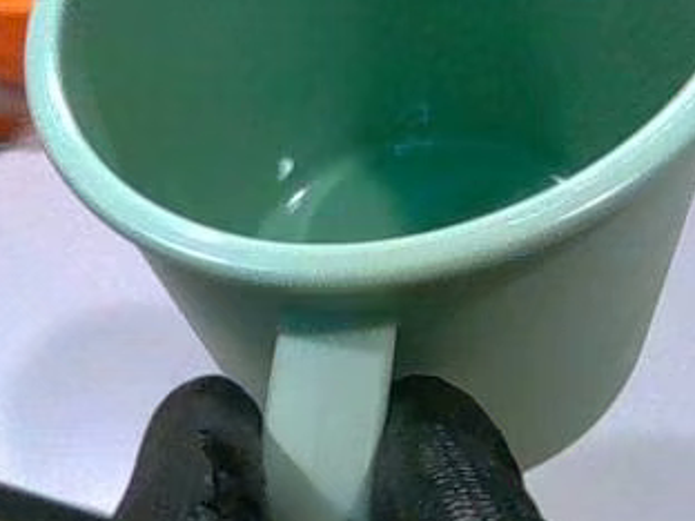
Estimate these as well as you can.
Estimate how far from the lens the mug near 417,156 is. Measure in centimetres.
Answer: 17.6
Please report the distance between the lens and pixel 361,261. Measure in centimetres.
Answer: 7.9
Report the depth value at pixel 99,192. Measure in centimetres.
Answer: 9.2
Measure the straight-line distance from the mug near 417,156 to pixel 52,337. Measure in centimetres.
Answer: 16.7
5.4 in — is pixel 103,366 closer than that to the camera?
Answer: Nope
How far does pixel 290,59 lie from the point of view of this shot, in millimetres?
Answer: 156
